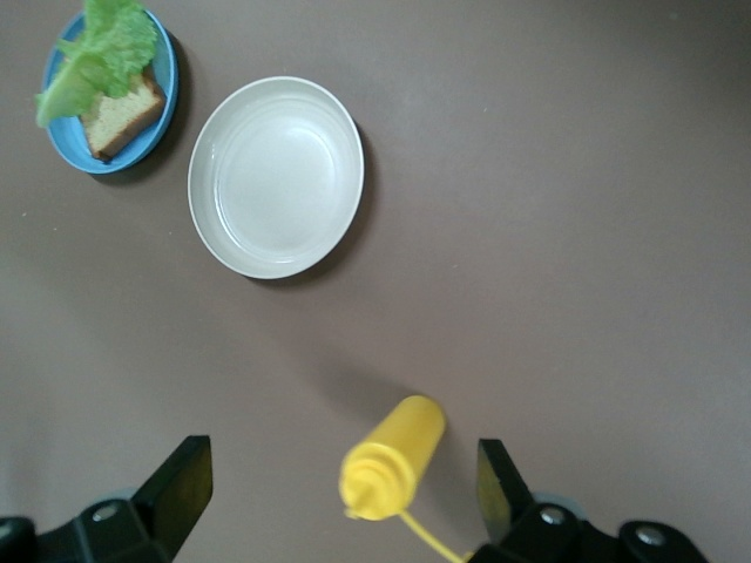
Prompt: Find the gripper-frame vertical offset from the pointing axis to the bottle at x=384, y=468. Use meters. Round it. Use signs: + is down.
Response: 0.07

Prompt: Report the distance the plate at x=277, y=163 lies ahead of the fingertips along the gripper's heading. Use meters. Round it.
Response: 0.32

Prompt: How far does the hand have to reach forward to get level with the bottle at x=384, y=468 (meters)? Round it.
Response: 0.11

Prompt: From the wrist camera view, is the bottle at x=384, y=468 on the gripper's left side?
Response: No

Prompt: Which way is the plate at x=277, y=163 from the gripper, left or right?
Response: left

